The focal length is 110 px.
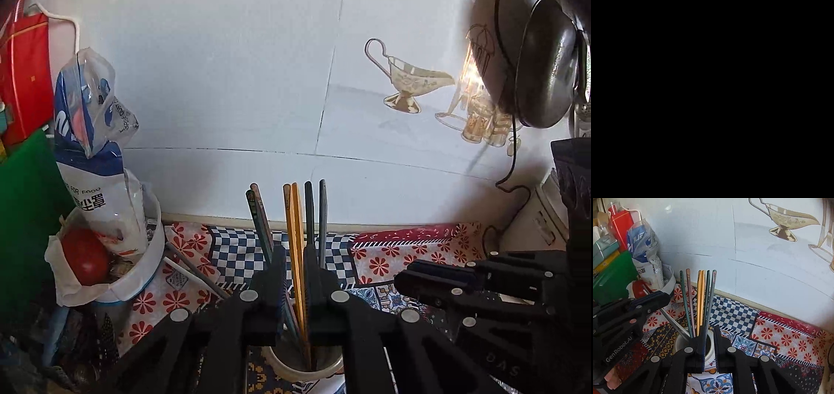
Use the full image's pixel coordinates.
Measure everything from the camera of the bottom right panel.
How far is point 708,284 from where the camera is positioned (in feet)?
0.646

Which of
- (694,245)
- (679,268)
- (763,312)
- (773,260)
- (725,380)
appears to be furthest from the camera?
(679,268)

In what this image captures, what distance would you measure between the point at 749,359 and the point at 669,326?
336 millimetres

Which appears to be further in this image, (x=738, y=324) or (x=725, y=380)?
(x=738, y=324)

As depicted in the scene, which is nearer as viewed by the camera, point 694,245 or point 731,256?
point 731,256

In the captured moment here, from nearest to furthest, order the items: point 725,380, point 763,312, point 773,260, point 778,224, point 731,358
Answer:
point 731,358 < point 778,224 < point 773,260 < point 725,380 < point 763,312

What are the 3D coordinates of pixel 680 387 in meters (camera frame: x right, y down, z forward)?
(-0.017, 0.049, 0.040)

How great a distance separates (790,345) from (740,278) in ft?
0.861

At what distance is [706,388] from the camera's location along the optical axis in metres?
0.202

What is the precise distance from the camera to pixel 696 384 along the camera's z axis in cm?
21.2

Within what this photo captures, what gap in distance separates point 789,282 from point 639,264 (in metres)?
0.393

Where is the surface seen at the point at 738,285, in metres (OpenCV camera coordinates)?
(0.072, -0.030, 0.304)

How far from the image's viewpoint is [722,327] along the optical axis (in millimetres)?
323

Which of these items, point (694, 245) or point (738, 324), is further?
point (738, 324)

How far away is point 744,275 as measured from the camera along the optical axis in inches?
10.42

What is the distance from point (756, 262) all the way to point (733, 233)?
0.265 feet

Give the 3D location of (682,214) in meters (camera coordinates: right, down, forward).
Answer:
(-0.073, -0.210, 0.204)

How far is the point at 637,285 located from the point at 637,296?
0.042 m

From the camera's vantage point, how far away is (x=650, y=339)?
312mm

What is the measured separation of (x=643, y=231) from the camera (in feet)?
0.710

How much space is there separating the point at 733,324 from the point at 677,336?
0.176 m

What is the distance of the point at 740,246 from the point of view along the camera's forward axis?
0.212 metres

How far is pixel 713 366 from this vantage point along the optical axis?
0.244m
